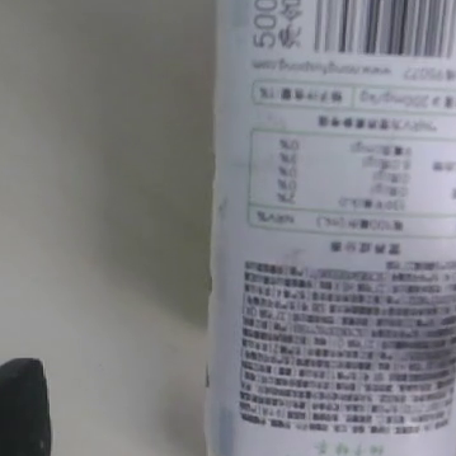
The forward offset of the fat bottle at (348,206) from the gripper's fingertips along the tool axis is 1.2 centimetres.
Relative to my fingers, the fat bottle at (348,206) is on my right.
